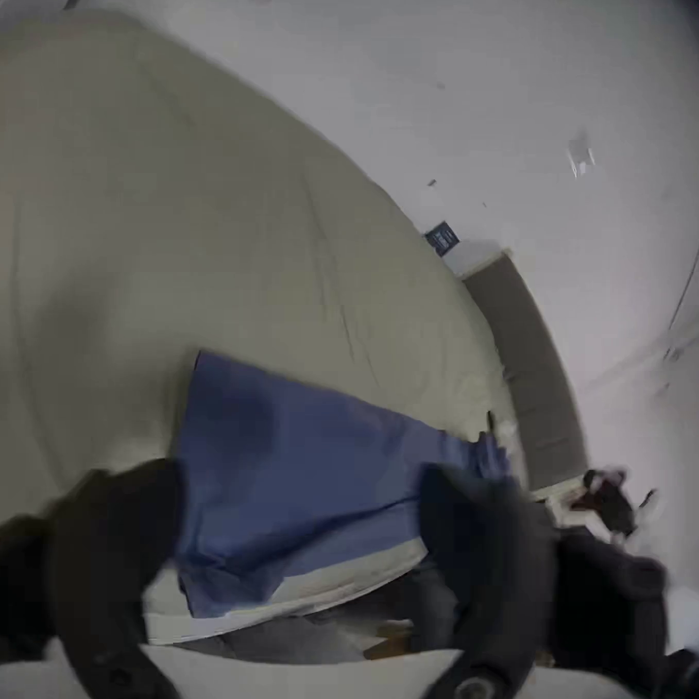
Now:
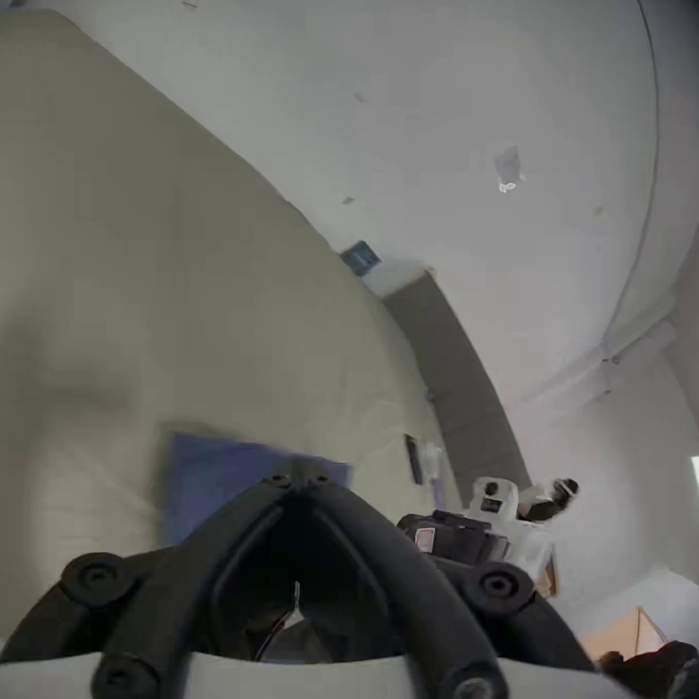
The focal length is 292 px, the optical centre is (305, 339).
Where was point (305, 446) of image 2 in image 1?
[428, 408]
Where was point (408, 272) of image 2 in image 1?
[486, 253]
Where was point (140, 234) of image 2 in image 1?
[290, 209]
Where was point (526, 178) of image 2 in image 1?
[596, 163]
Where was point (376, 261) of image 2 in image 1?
[456, 241]
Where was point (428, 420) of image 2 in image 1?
[504, 400]
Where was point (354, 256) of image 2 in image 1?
[436, 236]
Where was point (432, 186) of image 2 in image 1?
[510, 169]
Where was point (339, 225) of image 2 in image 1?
[424, 206]
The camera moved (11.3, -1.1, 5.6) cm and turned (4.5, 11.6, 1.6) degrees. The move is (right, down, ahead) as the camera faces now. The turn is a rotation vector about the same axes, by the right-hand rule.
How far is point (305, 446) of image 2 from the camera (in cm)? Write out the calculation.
Match in image 1: (428, 408)
Lens distortion: too large to triangulate
Depth by eye ~ 40.8 cm
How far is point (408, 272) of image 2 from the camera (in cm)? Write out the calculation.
Match in image 1: (486, 253)
Lens distortion: too large to triangulate
Depth by eye ~ 152.3 cm
